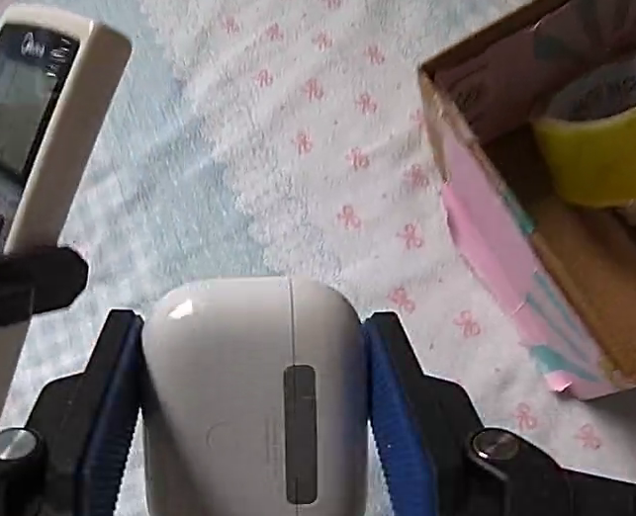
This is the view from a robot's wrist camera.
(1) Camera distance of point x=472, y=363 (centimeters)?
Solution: 32.6
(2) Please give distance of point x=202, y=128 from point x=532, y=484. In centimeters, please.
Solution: 37.4
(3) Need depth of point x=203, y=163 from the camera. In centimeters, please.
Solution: 40.2
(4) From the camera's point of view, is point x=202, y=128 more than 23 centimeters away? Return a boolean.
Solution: true
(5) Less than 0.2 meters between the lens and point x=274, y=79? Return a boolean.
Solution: false
